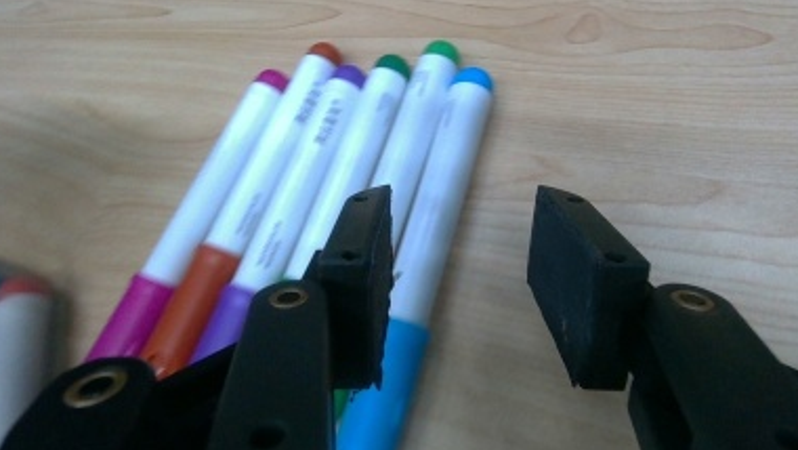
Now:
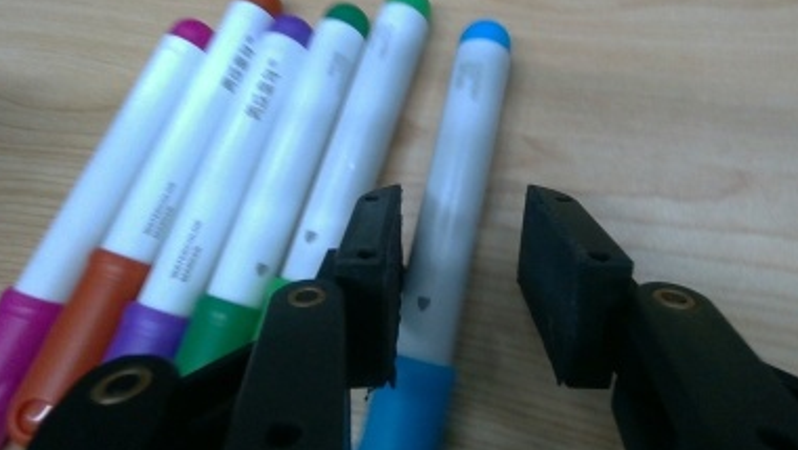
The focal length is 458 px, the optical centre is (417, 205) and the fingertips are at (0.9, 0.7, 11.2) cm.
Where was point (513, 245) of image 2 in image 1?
[523, 246]
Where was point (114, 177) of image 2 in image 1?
[214, 190]
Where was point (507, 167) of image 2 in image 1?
[517, 180]
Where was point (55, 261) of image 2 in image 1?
[171, 253]
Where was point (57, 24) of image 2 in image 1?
[167, 76]
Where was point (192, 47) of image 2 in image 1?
[273, 91]
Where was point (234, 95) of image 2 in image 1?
[305, 127]
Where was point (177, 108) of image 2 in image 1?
[261, 138]
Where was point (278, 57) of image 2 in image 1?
[339, 97]
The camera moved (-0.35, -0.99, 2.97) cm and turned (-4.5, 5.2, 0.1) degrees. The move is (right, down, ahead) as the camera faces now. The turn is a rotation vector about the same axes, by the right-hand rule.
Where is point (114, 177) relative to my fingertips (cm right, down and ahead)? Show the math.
In image 1: (214, 190)
Lens distortion: small
With the camera's turn undone = (214, 190) rotated by (4.5, -5.2, -0.1) degrees = (161, 153)
Parallax in x = 161 − 114 = 47 px
Pixels from centre = 161 − 417 = -256 px
Depth = (focal length × move right − pixels from centre × move ahead) / parallax = (458 × (-0.35) − (-256) × 2.97) / 47 = (-160.3 − (-760.32)) / 47 = 600.02 / 47 = 12.8 cm
Right of the camera = (x − centre x) × depth / focal length = (114 − 417) × 12.8 / 458 = -8.5 cm
Down from the camera = (y − centre y) × depth / focal length = (177 − 205) × 12.8 / 458 = -0.8 cm
Offset = (right, down, depth) − fingertips = (-8.5, -0.8, 12.8) − (0.9, 0.7, 11.2) = (-9.4, -1.5, 1.6) cm
Between the fingers? no
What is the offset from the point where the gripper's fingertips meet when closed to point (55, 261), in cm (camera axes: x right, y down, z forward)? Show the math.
In image 1: (171, 253)
Lens distortion: small
With the camera's turn undone = (171, 253) rotated by (4.5, -5.2, -0.1) degrees = (116, 219)
Parallax in x = 116 − 55 = 61 px
Pixels from centre = 116 − 417 = -301 px
Depth = (focal length × move right − pixels from centre × move ahead) / parallax = (458 × (-0.35) − (-301) × 2.97) / 61 = (-160.3 − (-893.97)) / 61 = 733.67 / 61 = 12.0 cm
Right of the camera = (x − centre x) × depth / focal length = (55 − 417) × 12.0 / 458 = -9.5 cm
Down from the camera = (y − centre y) × depth / focal length = (261 − 205) × 12.0 / 458 = 1.5 cm
Offset = (right, down, depth) − fingertips = (-9.5, 1.5, 12.0) − (0.9, 0.7, 11.2) = (-10.4, 0.8, 0.8) cm
Between the fingers? no
